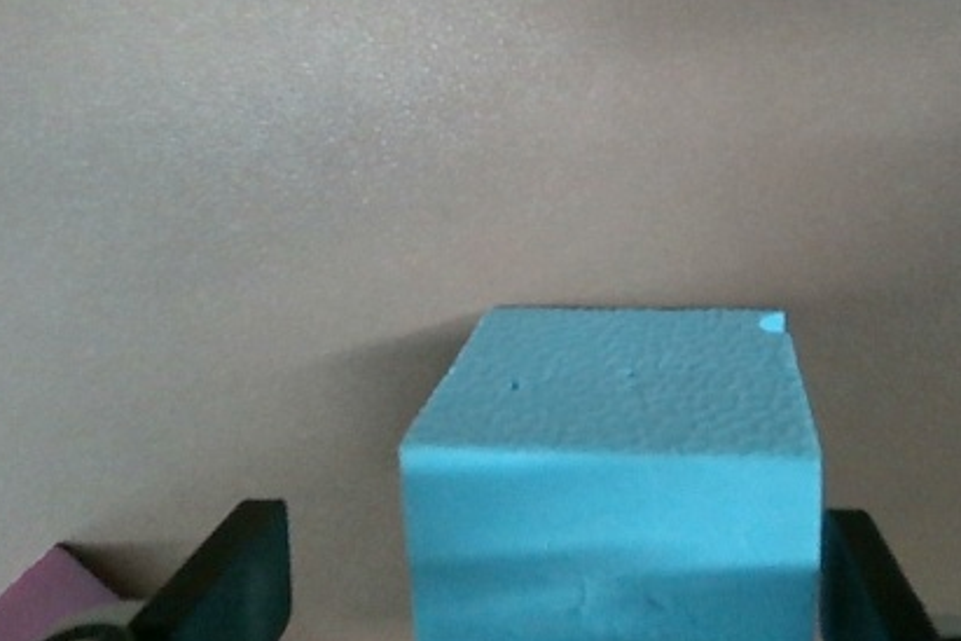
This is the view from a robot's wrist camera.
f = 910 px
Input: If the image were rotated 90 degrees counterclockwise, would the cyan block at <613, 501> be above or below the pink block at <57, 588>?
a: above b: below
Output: a
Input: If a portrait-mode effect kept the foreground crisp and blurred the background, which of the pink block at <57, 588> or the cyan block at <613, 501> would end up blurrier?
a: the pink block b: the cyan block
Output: a
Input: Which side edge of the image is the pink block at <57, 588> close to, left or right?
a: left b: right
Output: a
